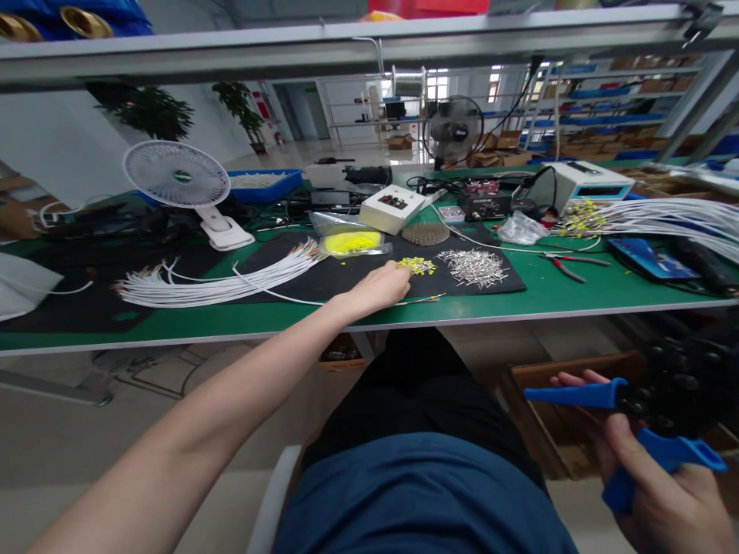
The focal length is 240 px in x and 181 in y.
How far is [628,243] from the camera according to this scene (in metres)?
0.458

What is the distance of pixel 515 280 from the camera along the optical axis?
1.407 ft

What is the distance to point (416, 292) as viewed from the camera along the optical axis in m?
0.444

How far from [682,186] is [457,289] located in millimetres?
682

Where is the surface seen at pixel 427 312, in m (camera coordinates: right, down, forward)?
(0.100, 0.080, 0.397)

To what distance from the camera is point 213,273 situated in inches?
24.68

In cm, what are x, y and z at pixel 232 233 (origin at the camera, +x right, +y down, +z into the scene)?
(-36.1, -15.5, 71.4)

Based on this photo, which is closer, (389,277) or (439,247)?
(389,277)

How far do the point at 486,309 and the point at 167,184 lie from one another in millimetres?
722

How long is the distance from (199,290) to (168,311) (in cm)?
6.8

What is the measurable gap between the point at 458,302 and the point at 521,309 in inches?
4.20

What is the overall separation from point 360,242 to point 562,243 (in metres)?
0.493

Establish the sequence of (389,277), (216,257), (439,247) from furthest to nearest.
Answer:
1. (216,257)
2. (439,247)
3. (389,277)

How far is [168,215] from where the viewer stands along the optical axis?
28.89 inches

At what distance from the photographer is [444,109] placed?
1.253 m

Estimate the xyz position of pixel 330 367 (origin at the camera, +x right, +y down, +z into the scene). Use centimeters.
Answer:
(-15.9, 51.7, 108.3)

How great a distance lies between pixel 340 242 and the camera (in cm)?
63.2

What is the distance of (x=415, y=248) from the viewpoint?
0.575 m

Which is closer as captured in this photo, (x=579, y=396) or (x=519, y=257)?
(x=579, y=396)

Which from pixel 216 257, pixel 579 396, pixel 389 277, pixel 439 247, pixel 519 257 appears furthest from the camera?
pixel 216 257

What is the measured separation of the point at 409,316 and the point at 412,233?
0.321 m

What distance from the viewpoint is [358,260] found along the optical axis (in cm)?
57.0
